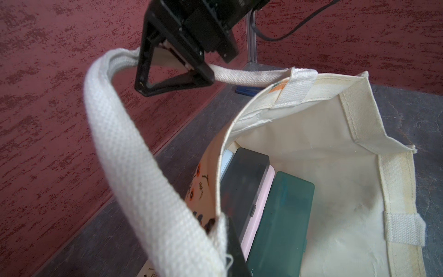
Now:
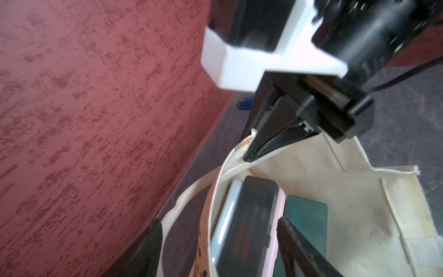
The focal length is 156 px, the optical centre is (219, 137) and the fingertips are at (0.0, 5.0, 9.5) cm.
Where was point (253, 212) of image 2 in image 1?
[241, 182]
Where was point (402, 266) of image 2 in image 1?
[377, 242]
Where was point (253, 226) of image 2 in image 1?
[239, 195]
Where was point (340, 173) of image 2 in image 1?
[346, 145]
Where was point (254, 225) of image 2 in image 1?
[240, 194]
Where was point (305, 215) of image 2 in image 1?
[291, 192]
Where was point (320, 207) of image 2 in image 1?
[307, 185]
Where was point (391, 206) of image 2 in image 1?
[383, 181]
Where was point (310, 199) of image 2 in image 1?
[299, 177]
